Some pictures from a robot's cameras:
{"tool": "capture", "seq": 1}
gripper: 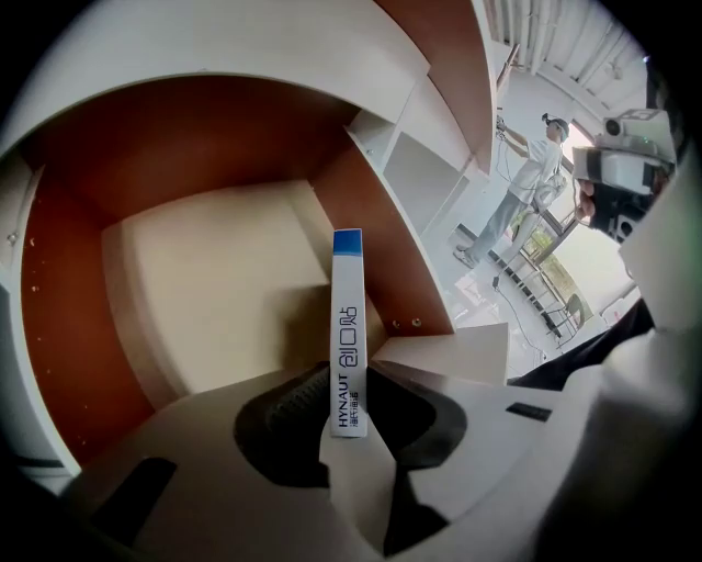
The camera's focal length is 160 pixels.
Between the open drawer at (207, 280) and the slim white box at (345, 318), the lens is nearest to the slim white box.
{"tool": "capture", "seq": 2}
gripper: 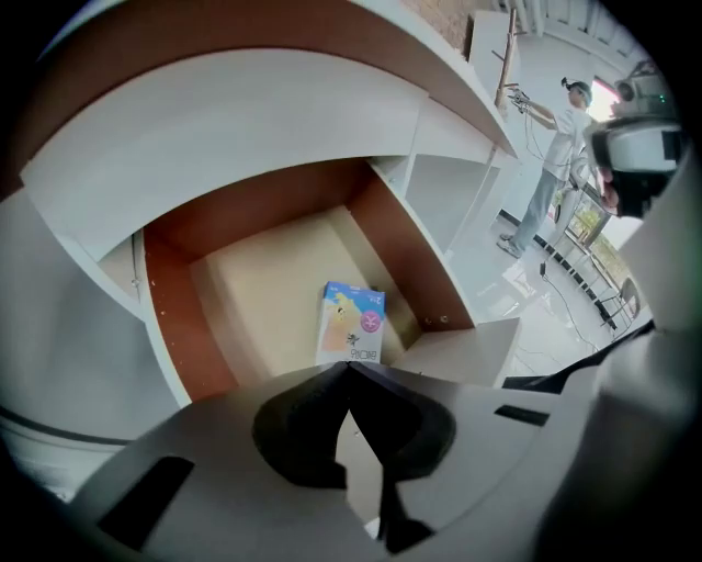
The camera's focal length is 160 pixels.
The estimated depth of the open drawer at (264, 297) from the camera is 20.3 cm.
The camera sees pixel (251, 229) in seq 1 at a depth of 16.3 cm.
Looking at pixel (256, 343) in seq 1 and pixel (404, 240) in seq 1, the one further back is pixel (404, 240) in seq 1.
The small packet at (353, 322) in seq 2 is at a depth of 21.2 cm.
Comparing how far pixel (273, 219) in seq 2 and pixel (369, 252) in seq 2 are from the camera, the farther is pixel (369, 252) in seq 2.
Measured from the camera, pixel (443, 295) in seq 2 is 20.3 cm away.
